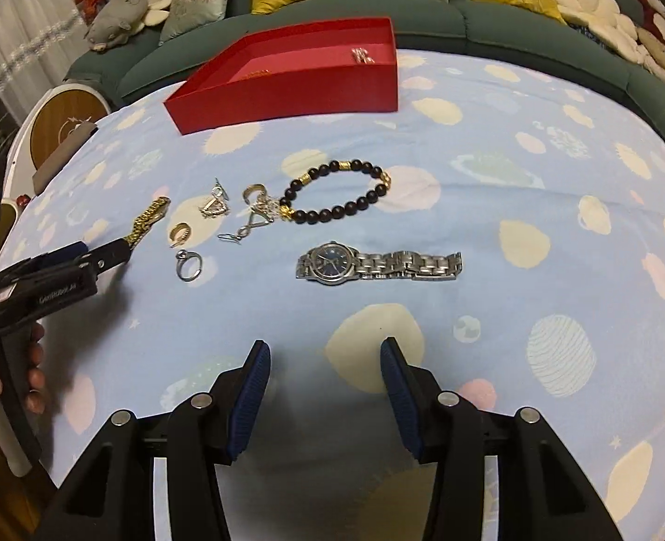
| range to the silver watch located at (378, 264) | 15 cm |
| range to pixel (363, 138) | 21 cm |
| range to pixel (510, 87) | 24 cm |
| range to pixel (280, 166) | 21 cm |
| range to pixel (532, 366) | 11 cm |
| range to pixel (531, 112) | 21 cm |
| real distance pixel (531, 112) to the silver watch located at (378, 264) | 25 cm |
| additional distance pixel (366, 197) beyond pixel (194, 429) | 11 cm |
